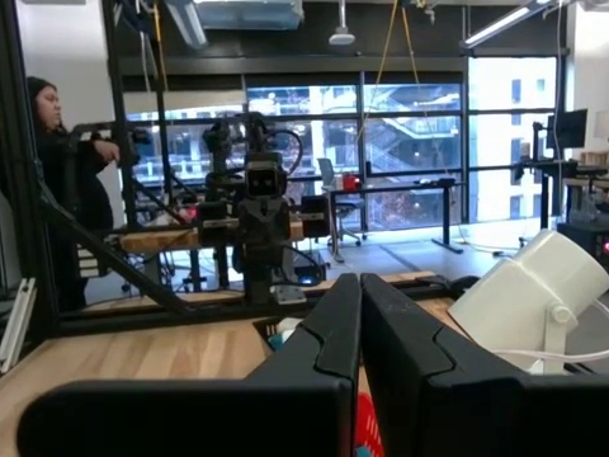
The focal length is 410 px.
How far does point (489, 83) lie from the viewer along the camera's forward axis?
180.50 inches

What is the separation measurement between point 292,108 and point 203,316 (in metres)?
3.979

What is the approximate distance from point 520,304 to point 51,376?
612 millimetres

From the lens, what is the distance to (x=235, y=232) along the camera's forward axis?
0.592 m

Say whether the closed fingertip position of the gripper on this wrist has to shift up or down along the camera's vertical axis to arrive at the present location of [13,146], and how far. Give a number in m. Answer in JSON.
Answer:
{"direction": "up", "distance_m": 0.147}

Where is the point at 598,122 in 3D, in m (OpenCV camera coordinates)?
(2.323, -0.838, 3.097)

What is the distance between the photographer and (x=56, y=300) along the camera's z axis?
2.345 feet

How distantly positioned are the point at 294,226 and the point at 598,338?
2.391m

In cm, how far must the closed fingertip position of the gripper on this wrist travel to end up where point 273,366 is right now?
5.1

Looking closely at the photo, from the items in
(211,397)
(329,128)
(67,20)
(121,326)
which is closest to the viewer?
(211,397)

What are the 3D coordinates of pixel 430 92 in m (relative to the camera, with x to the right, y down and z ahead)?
(1.423, -1.536, 4.541)

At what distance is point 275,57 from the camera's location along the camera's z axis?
4270mm

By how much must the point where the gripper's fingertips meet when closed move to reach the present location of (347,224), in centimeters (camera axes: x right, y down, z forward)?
(47.1, -7.0, 455.6)

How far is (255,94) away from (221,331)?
4.036m

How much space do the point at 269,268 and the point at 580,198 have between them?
3537mm

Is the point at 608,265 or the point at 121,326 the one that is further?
the point at 608,265

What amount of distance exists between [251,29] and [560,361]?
14.547ft

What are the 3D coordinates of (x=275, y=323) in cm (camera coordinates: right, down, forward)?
(-4.8, 16.2, 71.3)

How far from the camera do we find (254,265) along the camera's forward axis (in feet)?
2.407

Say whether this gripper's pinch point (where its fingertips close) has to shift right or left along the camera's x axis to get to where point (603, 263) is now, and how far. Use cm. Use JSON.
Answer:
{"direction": "right", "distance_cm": 218.3}

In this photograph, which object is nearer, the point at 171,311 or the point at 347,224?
the point at 171,311

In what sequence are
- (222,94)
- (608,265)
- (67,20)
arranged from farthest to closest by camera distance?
(222,94)
(67,20)
(608,265)

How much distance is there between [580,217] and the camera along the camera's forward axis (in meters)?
3.210

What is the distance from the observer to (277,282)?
2.579ft

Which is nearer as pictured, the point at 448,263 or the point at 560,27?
the point at 448,263

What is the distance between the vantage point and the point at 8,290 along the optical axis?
137.36 inches

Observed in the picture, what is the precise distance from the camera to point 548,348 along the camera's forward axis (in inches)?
16.15
